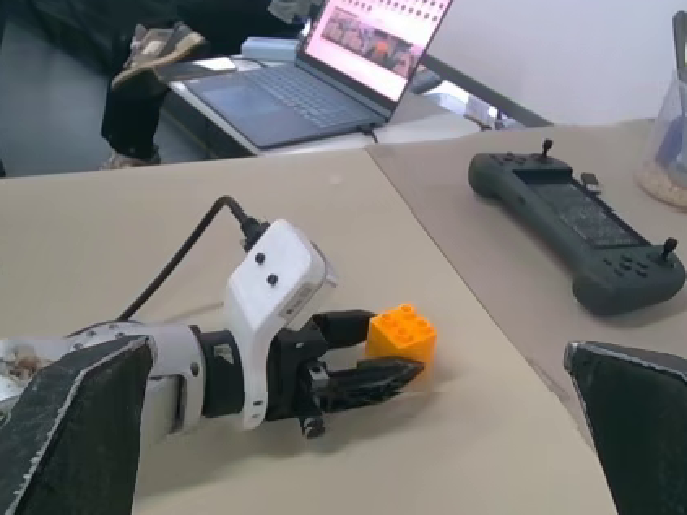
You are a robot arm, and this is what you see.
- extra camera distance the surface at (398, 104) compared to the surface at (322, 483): 827 millimetres.
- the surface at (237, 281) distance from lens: 334 millimetres.
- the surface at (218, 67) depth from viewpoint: 1215 millimetres.
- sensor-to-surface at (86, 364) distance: 81 millimetres.
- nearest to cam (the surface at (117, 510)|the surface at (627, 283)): The surface at (117, 510).
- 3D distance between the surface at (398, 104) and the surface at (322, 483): 922 millimetres.
